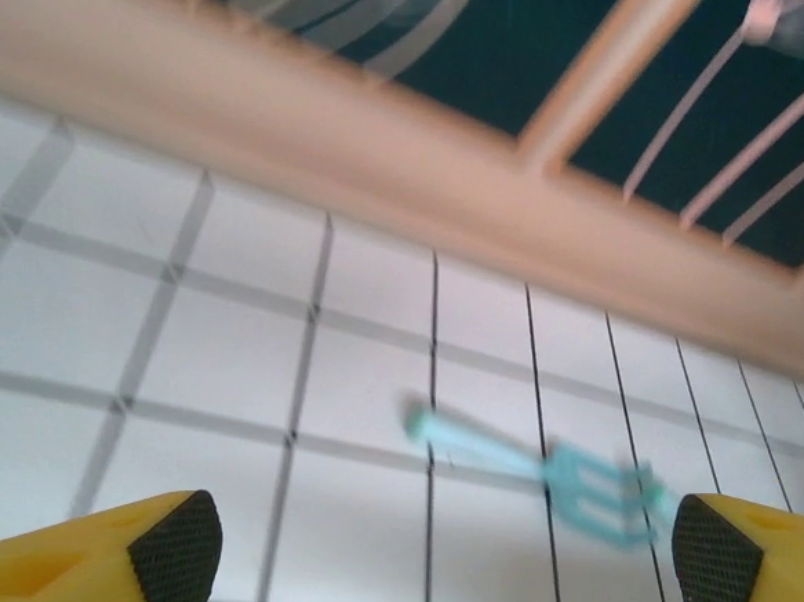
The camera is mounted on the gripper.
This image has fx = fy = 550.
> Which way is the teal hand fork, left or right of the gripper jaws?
right
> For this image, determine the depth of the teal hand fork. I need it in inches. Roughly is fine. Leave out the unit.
17
